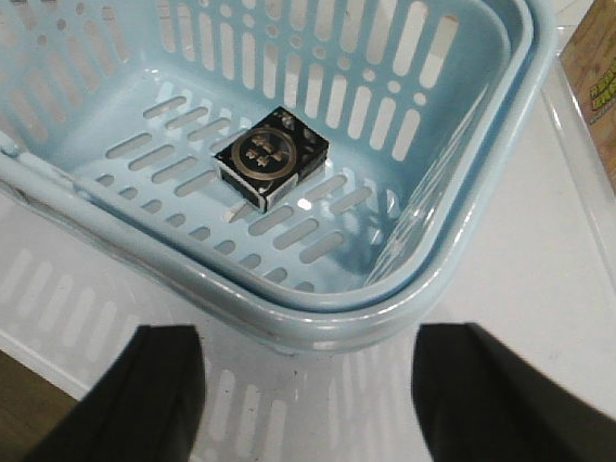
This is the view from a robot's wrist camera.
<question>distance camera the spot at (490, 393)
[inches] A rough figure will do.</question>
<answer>4 in</answer>
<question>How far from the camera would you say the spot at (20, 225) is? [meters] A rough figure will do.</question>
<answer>0.40 m</answer>
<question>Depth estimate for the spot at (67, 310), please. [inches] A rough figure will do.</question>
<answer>15 in</answer>
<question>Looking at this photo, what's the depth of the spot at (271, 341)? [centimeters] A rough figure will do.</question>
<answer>19 cm</answer>
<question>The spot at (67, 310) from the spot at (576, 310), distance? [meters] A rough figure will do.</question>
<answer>0.36 m</answer>
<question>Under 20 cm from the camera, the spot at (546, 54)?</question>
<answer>no</answer>
